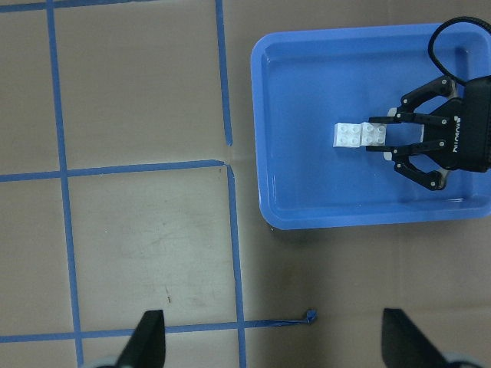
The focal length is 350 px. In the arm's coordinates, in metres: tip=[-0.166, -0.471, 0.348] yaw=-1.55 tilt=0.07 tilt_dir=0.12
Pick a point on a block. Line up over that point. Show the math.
Block: at (347, 133)
Where the gripper would land: (258, 215)
Offset right in the image ~ 0.123 m
Offset up in the image ~ 0.113 m
Image right, in the arm's axes = (cos(yaw), sin(yaw)) = (cos(-1.55), sin(-1.55)) = (0.021, -1.000)
Image up, in the arm's axes = (-sin(yaw), cos(yaw)) = (1.000, 0.021)
Move = offset right * image right + offset up * image up = 0.123 * (0.021, -1.000) + 0.113 * (1.000, 0.021) = (0.116, -0.121) m
New position = tip + move = (-0.166, -0.471) + (0.116, -0.121) = (-0.050, -0.592) m
Length of the move = sqrt(0.116**2 + (-0.121)**2) = 0.168 m
Lined up to begin with (within 0.02 m)? 0.168 >= 0.02, so no
